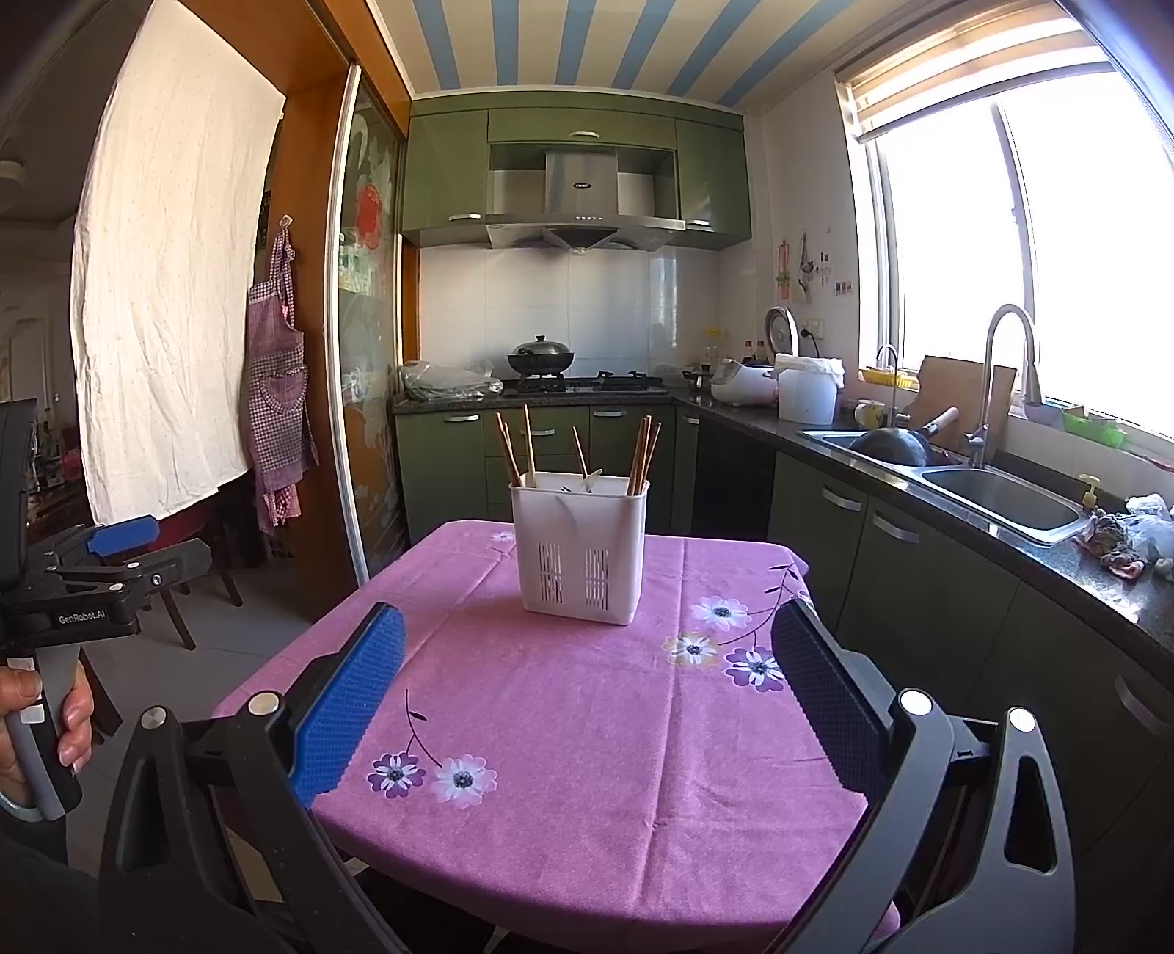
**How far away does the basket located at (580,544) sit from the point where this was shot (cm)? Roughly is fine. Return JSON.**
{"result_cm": 48}

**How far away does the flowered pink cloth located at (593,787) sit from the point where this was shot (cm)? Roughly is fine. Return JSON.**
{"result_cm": 29}

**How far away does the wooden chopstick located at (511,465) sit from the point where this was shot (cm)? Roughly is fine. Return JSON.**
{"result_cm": 48}

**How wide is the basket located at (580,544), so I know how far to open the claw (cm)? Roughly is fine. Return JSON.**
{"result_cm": 14}

